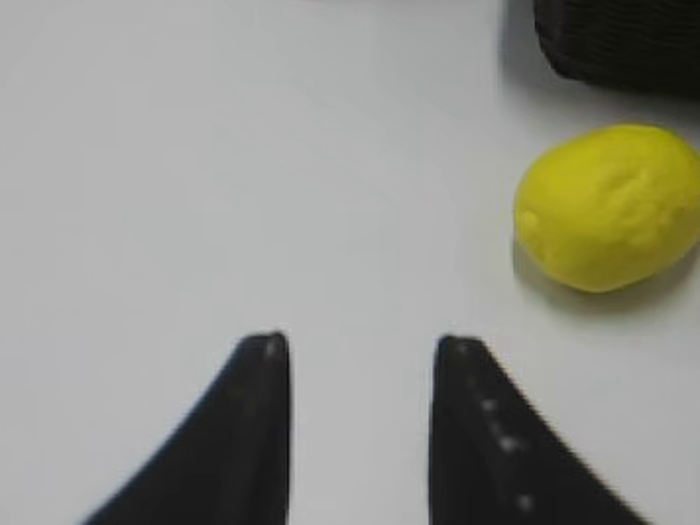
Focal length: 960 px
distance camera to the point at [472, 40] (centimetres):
46.6
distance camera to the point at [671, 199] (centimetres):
35.0
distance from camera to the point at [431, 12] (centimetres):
47.9
